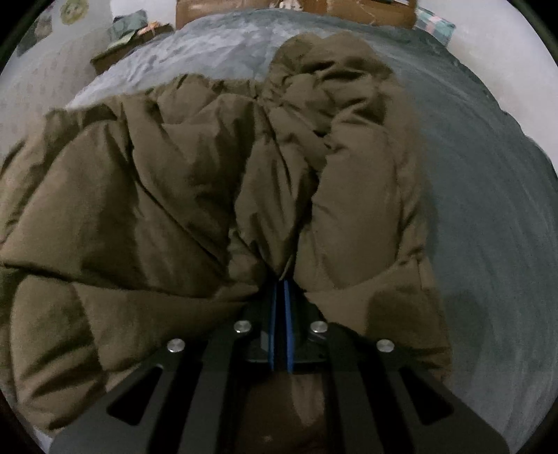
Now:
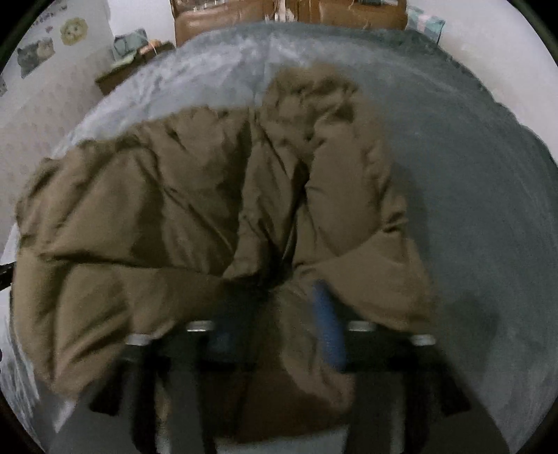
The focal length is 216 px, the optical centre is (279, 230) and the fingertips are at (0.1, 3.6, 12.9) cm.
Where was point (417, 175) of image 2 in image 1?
[432, 182]
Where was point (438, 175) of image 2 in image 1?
[452, 184]
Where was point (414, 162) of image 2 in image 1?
[430, 171]
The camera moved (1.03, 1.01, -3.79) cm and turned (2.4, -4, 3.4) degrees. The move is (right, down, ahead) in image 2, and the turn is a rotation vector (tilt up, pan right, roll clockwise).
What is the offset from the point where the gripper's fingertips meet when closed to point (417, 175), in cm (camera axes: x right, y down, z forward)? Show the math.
Match in image 1: (432, 182)
Lens distortion: too large to triangulate
Estimated depth ≈ 22.5 cm
Right of the camera ≈ 17.3 cm
Down from the camera ≈ -7.0 cm
From the fingertips = (right, down, depth) − fingertips = (17.3, -7.0, 22.5) − (0.1, 3.6, 12.9) = (17.2, -10.6, 9.6) cm
Would closing now pinch that exact spot? no
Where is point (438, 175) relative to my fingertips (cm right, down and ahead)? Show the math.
Match in image 1: (452, 184)
Lens distortion: too large to triangulate
Estimated depth ≈ 22.1 cm
Right of the camera ≈ 21.0 cm
Down from the camera ≈ -7.3 cm
From the fingertips = (right, down, depth) − fingertips = (21.0, -7.3, 22.1) − (0.1, 3.6, 12.9) = (20.9, -10.9, 9.2) cm
Would closing now pinch that exact spot? no
